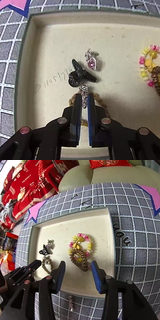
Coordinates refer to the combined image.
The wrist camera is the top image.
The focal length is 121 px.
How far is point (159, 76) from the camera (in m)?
0.164
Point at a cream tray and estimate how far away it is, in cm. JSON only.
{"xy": [123, 34], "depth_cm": 20.2}
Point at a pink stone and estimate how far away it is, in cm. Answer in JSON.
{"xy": [93, 62], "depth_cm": 17.0}
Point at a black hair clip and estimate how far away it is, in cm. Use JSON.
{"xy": [80, 73], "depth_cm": 15.6}
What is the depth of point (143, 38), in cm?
20.2
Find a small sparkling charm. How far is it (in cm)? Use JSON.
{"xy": [83, 89], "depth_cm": 15.9}
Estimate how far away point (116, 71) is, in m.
0.176
